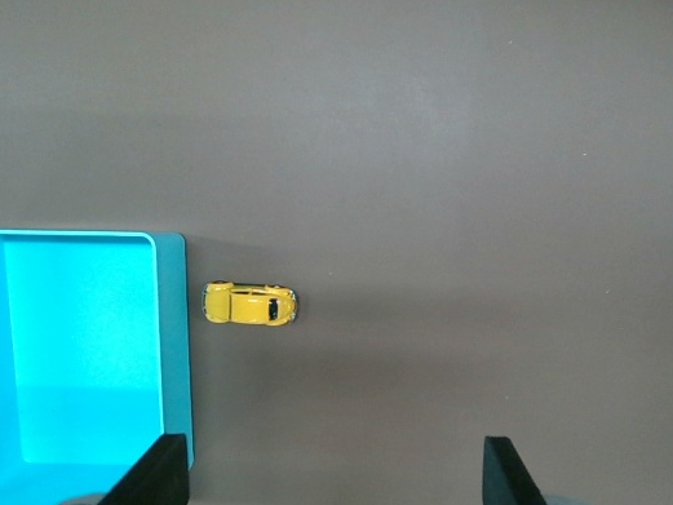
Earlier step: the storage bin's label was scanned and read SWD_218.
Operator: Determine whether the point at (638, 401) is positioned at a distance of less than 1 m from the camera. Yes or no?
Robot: Yes.
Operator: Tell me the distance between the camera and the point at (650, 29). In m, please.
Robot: 0.538 m.
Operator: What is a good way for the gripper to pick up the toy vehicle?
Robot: Grip gently across its sides.
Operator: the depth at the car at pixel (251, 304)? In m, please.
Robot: 0.584 m.
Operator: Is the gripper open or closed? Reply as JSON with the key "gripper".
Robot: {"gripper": "open"}
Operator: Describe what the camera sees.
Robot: A small yellow toy car sits on a plain grey surface, just to the right of a bright blue open container. The container is cut off by the left edge of the view and looks empty in the part that shows. Two dark gripper fingers reach in from the bottom edge.
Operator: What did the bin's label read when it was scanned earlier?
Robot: SWD_218
